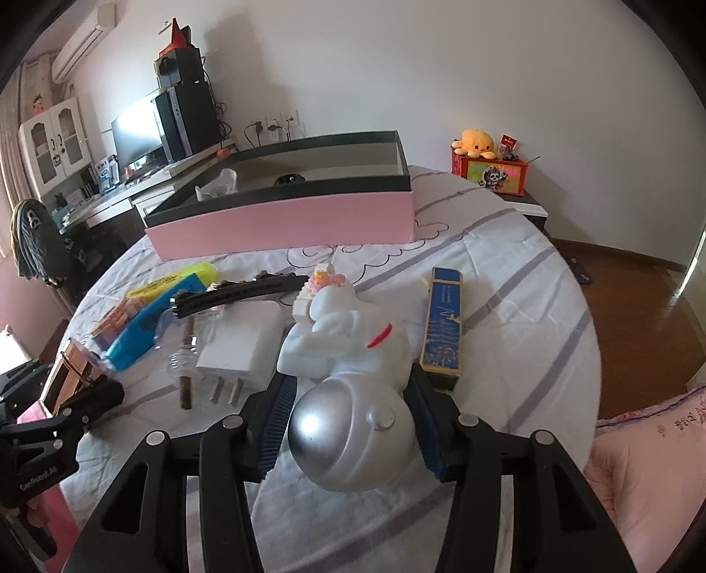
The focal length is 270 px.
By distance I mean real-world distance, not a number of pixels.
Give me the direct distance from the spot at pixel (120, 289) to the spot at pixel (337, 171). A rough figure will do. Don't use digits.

Thirty-three centimetres

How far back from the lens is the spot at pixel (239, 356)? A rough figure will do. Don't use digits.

Thirteen centimetres

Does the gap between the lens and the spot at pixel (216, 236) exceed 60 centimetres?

Nope

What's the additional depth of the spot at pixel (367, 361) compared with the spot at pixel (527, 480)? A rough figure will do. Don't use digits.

Four centimetres

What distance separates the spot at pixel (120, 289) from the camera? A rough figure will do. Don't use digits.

Twenty-three centimetres

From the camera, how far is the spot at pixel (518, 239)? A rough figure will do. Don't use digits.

Twenty centimetres

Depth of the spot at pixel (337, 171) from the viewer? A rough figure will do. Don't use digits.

Thirty-seven centimetres

